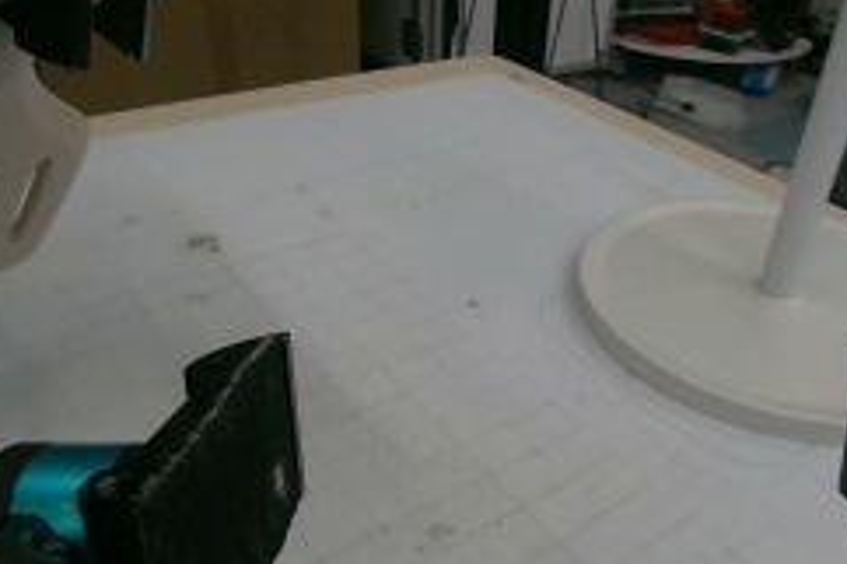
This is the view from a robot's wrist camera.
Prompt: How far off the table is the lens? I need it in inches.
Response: around 8.3 inches

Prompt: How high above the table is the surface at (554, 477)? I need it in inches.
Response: around 0.0 inches

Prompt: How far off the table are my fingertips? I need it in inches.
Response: around 5.5 inches

